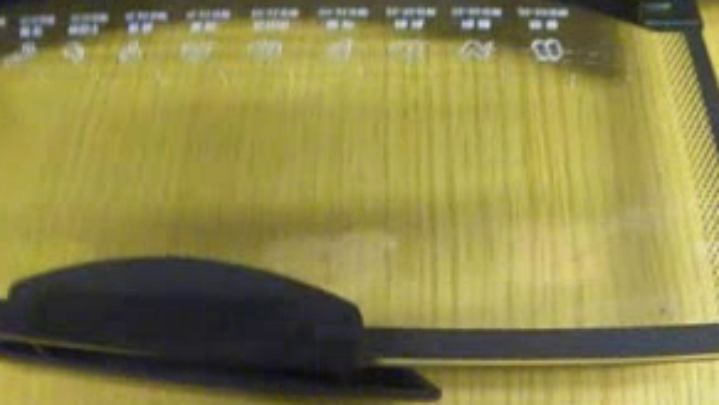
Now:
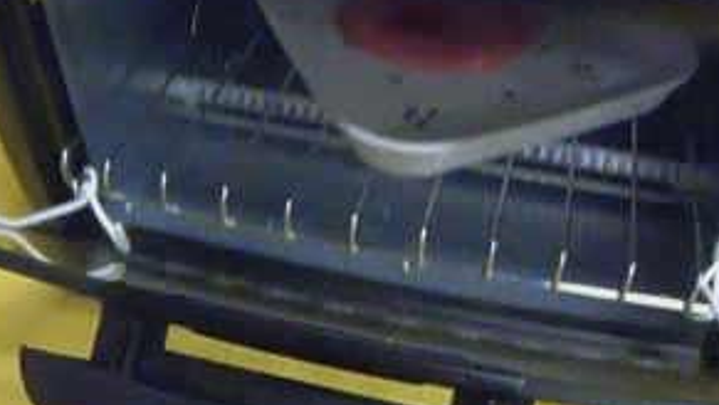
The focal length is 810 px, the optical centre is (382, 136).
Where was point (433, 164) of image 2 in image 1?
out of view
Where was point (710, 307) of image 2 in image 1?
out of view
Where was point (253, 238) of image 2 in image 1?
out of view
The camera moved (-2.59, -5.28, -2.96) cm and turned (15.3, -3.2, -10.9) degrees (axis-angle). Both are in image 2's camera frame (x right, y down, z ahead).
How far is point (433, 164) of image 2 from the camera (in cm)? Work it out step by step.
Same point in image 1: out of view, so can't triangulate
Estimated depth: about 26.6 cm
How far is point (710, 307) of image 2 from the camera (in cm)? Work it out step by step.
Same point in image 1: out of view, so can't triangulate
Estimated depth: about 23.9 cm
